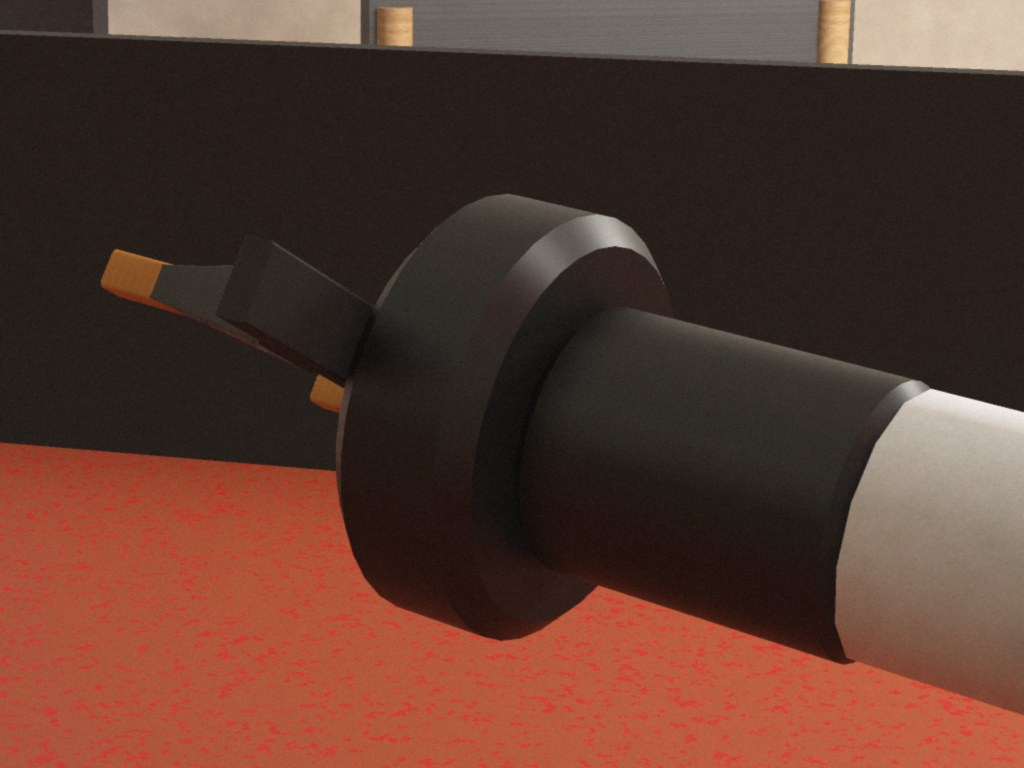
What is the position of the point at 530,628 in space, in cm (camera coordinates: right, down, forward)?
(0.3, 4.4, 41.5)

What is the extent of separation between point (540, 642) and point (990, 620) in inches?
19.72

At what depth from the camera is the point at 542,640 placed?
0.844 m

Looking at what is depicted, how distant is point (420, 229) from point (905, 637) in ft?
2.606

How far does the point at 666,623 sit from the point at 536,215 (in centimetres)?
48.1

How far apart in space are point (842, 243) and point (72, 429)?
41.1 cm

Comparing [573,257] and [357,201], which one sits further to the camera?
[357,201]

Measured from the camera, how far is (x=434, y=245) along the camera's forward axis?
39.5 cm

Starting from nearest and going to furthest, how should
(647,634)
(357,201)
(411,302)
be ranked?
1. (411,302)
2. (647,634)
3. (357,201)

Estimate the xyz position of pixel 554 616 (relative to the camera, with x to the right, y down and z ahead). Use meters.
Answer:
(0.008, 0.042, 0.418)

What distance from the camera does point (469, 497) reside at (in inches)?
15.09

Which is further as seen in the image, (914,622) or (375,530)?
(375,530)

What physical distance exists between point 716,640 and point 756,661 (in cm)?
2.4

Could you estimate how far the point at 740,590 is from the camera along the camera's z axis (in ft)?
1.221

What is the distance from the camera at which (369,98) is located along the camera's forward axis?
112.9 cm

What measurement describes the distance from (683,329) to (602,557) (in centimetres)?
4.1

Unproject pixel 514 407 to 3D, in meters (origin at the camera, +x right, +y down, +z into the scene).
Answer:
(0.000, 0.004, 0.388)

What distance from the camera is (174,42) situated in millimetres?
1147

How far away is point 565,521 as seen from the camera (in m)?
0.387

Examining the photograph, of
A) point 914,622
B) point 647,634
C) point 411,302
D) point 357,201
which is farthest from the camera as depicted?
point 357,201

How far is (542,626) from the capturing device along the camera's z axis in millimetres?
420

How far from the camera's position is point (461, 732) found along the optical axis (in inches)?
29.86
